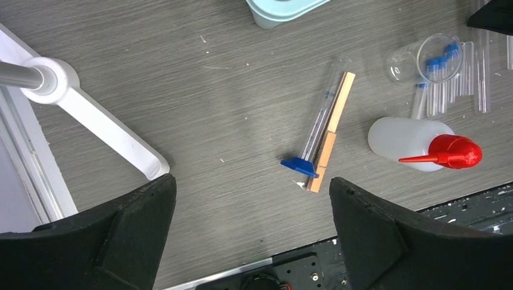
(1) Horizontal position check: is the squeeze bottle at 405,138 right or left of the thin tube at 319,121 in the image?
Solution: right
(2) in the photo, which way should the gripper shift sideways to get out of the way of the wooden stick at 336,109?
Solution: left
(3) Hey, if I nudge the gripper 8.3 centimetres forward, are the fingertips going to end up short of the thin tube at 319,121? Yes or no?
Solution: yes
